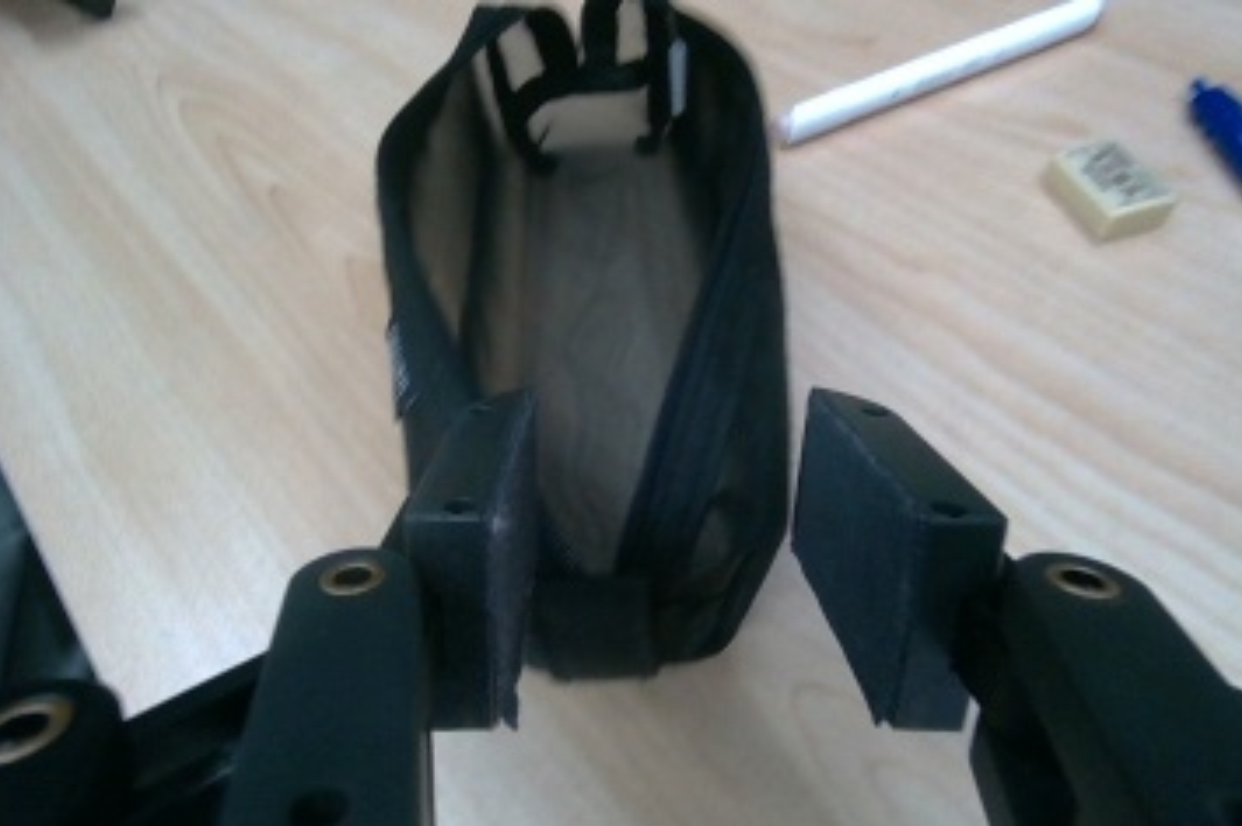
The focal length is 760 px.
### Horizontal position check: is the black case at pixel (582,260) right or left of the eraser at pixel (1103,183) in the image?
left

### The black case at pixel (582,260) stays where it is. Does the white pen at pixel (932,64) need to move up or down in the image to get there?
down

### Moving the blue pen at pixel (1226,120) horizontally to reach the black case at pixel (582,260): right or left?
left

